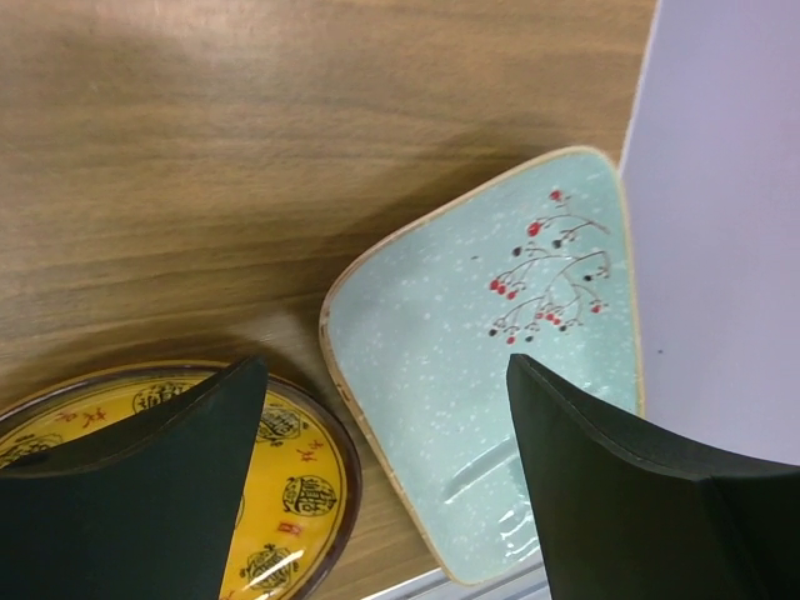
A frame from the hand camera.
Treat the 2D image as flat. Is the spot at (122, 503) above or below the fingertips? below
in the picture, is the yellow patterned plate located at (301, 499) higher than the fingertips no
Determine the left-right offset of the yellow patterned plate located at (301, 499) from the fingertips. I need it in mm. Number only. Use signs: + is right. -37
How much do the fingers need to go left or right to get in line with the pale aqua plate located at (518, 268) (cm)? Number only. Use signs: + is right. 5.5
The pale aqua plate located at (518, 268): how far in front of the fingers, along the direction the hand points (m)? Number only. 0.064
